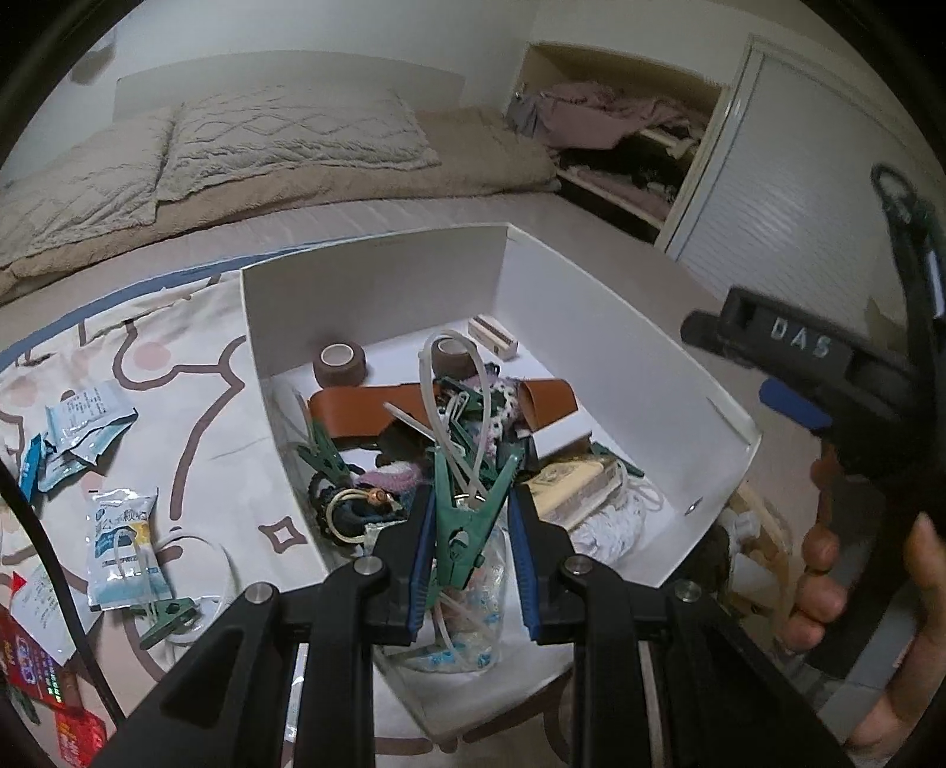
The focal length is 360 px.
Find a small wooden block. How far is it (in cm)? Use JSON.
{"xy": [493, 337], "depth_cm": 36.2}
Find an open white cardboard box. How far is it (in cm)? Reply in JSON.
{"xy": [378, 277], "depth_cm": 30.2}
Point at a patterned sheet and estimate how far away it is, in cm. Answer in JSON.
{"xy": [195, 378], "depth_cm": 27.3}
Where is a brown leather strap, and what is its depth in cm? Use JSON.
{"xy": [367, 407], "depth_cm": 27.6}
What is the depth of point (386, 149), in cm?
69.0
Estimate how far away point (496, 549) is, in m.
0.22
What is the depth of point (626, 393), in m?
0.29
